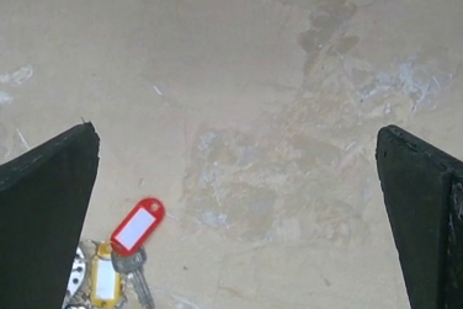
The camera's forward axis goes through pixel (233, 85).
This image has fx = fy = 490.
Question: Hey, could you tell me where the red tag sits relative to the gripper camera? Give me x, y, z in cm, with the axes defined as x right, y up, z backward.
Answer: (-6.6, -9.9, -36.9)

